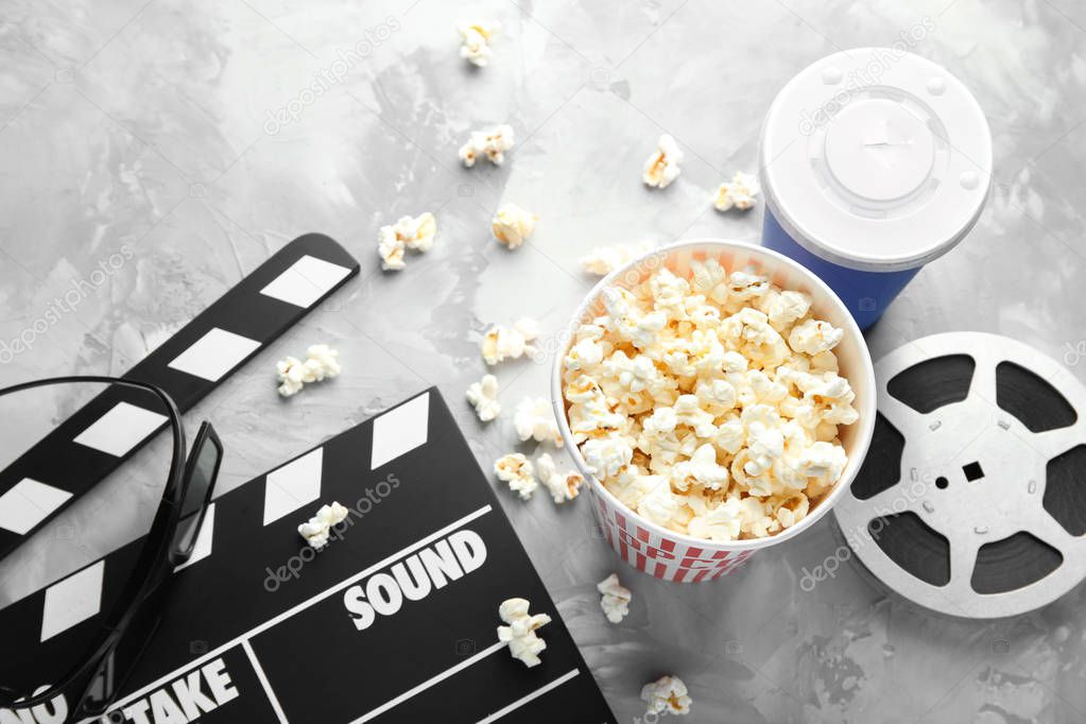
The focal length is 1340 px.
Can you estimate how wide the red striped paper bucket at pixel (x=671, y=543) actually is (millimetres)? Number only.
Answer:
152
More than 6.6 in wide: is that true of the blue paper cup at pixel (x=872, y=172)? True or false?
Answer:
false
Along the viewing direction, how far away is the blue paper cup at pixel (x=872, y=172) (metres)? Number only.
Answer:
0.622
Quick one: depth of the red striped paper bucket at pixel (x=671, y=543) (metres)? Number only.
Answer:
0.586
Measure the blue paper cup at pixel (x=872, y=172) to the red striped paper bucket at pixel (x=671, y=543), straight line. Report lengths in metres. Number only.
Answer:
0.197
